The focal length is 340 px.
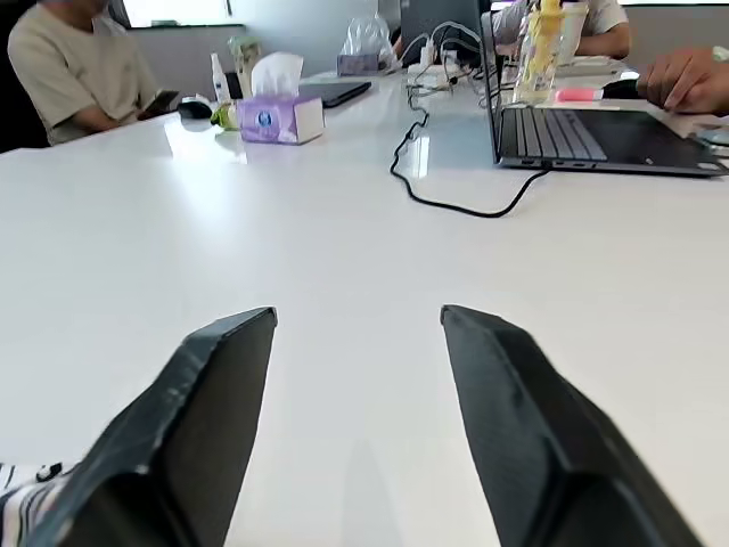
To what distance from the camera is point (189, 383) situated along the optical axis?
0.06 metres

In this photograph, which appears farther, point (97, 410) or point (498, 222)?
point (498, 222)

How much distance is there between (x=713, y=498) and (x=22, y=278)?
1.551 feet

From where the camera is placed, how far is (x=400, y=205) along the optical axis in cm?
37.6

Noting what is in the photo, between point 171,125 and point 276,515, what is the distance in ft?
2.96

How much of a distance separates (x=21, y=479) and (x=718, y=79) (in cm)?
88.8

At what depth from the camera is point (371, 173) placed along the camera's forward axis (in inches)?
18.24

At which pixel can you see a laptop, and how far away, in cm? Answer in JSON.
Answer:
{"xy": [592, 131], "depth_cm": 52.7}

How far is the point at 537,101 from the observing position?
0.74 metres

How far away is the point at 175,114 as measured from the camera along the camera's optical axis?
2.960 feet

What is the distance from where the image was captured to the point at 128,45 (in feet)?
4.01

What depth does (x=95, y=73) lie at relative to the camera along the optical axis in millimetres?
1135

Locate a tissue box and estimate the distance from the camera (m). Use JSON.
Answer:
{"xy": [280, 115], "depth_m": 0.577}

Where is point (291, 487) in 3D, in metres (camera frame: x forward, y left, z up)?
(0.147, 0.030, -0.081)

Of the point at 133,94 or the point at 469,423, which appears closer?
the point at 469,423

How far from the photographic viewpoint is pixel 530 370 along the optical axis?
0.209 ft

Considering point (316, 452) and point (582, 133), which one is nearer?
point (316, 452)

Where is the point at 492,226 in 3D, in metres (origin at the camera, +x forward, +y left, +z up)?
(0.327, -0.123, 0.066)

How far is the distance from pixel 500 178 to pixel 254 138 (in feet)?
1.42

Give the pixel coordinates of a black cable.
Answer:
(449, 206)
